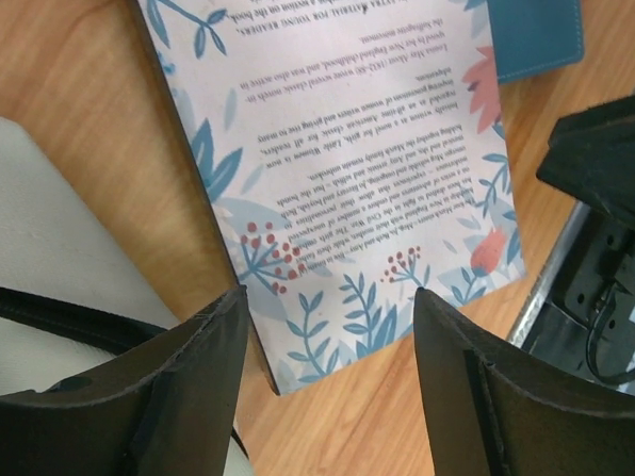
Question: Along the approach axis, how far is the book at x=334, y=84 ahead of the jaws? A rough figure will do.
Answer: That'd be 3 inches.

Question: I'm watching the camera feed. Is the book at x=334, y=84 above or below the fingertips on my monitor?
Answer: The book at x=334, y=84 appears above the fingertips in the photo.

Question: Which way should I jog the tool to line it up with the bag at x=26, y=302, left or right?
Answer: My answer: left.

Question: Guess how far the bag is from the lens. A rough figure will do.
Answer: Its depth is about 5 inches.

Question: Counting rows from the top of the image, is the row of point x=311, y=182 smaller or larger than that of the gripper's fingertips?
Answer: The row number is smaller for point x=311, y=182.

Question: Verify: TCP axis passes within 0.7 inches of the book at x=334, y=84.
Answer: Nope.

